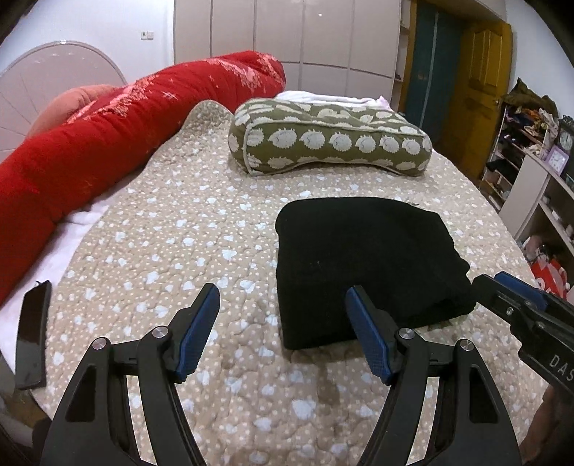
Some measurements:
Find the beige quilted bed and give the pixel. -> (x=176, y=243)
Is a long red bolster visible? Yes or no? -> yes
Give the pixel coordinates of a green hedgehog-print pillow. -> (x=328, y=137)
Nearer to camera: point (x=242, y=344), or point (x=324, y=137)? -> point (x=242, y=344)
